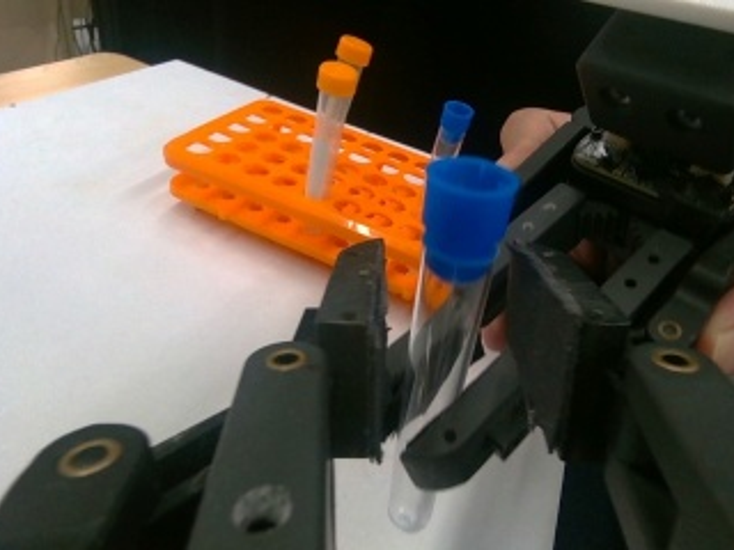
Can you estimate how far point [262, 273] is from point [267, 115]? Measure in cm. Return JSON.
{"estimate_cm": 14.5}
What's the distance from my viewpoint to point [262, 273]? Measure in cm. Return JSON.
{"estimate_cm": 32.7}
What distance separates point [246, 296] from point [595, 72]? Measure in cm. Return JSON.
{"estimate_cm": 23.3}
